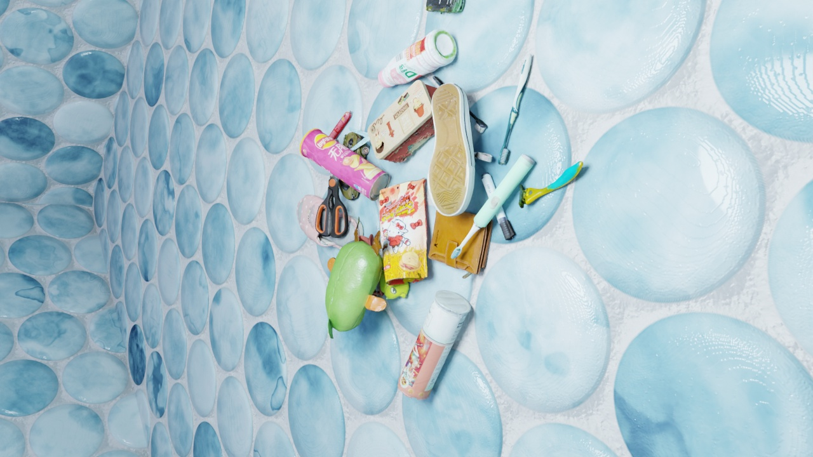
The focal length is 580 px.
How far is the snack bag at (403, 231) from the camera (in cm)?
118.4
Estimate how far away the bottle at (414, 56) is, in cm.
116.7
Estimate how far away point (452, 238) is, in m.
1.071
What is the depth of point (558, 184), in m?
0.919
